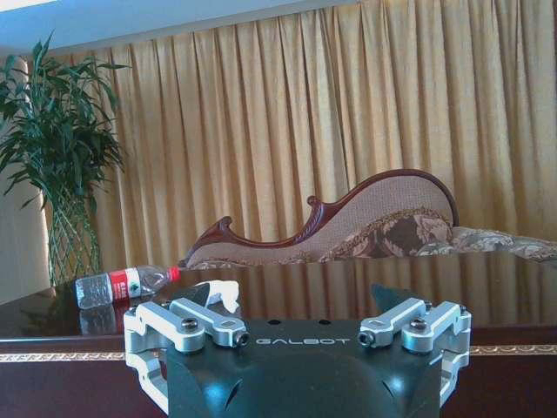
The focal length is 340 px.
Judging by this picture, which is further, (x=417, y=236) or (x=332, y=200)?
(x=332, y=200)

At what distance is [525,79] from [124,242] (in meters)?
3.221

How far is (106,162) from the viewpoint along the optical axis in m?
2.409

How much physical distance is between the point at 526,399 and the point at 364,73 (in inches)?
96.16

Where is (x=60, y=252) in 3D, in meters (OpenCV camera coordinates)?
(-1.402, 0.272, 2.206)

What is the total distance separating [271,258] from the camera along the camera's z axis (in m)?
2.054

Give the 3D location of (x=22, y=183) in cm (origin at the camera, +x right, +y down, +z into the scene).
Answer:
(-203.1, -21.8, 271.0)

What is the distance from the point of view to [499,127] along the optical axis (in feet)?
7.655

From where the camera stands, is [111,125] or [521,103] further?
[111,125]

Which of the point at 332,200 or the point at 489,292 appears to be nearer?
the point at 489,292

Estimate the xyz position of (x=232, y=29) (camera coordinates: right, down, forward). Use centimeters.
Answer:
(-32.5, -139.1, 260.0)

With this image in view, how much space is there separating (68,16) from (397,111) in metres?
2.280

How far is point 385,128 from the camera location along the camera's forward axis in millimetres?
2492

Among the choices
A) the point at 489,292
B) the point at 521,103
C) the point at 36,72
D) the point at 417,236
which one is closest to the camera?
the point at 489,292

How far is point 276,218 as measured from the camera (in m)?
2.629

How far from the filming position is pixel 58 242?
85.67 inches

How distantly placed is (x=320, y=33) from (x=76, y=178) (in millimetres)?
1930

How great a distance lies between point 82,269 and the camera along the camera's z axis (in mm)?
2275

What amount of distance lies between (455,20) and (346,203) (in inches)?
62.01

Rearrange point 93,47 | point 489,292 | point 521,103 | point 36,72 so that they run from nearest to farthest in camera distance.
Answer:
point 489,292 → point 36,72 → point 521,103 → point 93,47

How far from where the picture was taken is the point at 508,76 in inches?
91.90

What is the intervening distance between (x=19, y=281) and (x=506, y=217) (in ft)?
11.965

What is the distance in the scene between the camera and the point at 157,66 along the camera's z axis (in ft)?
8.886
